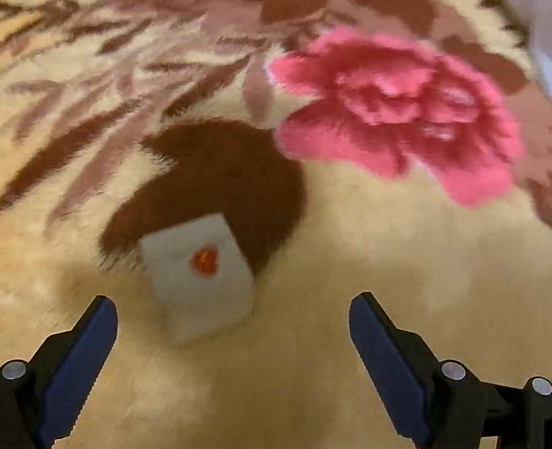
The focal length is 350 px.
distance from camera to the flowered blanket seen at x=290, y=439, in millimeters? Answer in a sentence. The z-distance from the camera to the flowered blanket seen at x=290, y=439 is 113 millimeters.
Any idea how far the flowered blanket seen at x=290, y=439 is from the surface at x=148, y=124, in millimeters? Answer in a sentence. The direct distance between the flowered blanket seen at x=290, y=439 and the surface at x=148, y=124 works out to 172 millimeters.
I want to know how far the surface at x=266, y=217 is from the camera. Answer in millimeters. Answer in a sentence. The picture puts the surface at x=266, y=217 at a depth of 169 millimeters.
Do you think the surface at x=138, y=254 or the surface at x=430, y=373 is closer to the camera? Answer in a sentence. Of the surface at x=430, y=373 and the surface at x=138, y=254, the one nearer the lens is the surface at x=430, y=373.
